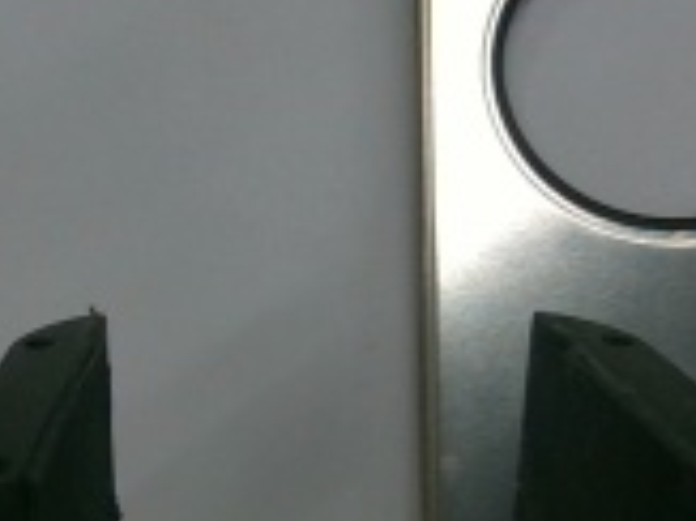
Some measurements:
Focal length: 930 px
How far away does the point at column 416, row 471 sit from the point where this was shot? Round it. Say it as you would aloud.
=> fourteen centimetres
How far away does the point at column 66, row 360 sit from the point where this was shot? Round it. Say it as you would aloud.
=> nine centimetres
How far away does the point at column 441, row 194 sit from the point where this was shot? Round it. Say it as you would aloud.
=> fifteen centimetres
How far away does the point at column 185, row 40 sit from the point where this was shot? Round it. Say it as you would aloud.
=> sixteen centimetres
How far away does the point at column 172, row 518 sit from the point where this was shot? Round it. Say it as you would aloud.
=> fourteen centimetres
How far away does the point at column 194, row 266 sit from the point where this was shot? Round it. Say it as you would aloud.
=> fifteen centimetres
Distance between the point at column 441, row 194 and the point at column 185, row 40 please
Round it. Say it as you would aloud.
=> five centimetres
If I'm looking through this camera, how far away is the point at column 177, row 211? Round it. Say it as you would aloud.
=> fifteen centimetres
